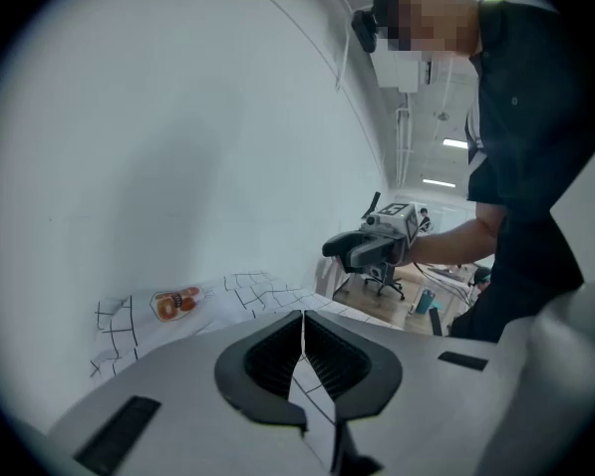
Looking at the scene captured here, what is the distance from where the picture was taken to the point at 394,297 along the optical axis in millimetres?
1925

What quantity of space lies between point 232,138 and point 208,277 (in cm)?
48.8

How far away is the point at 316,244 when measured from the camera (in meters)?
1.120

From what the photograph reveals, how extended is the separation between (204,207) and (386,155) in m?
4.496

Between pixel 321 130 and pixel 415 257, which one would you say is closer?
pixel 415 257

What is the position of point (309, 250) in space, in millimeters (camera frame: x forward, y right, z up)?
(1053, 84, -88)

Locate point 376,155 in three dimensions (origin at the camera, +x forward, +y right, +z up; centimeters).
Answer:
(237.8, 144.9, 152.6)

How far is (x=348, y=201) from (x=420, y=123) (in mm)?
3545

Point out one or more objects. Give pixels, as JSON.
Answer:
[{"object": "cloth", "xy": [233, 290]}]

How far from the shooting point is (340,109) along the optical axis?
98.6 centimetres

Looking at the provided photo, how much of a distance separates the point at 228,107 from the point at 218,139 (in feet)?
0.428

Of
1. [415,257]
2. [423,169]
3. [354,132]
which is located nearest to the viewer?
[415,257]

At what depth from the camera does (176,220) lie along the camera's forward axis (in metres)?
0.362

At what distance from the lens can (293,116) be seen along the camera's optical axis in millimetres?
634

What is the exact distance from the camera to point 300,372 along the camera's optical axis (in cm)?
23.1

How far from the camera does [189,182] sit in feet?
1.225

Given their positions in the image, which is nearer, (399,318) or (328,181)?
(328,181)

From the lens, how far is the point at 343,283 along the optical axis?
2118 mm
